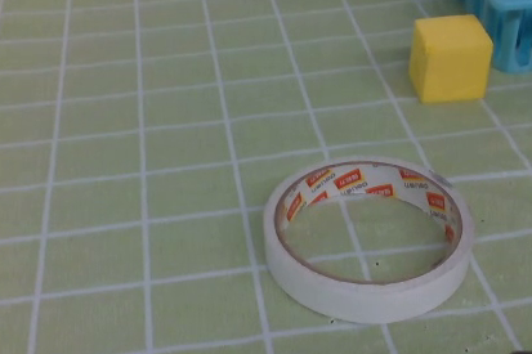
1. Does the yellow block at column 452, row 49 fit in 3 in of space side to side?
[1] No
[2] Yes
2
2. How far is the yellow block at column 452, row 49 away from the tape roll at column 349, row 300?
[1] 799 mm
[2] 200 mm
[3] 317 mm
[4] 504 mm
2
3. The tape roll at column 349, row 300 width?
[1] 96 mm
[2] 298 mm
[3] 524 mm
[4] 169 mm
1
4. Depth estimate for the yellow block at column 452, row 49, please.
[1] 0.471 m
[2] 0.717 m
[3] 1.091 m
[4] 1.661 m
1
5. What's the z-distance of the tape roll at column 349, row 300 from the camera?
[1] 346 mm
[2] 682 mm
1
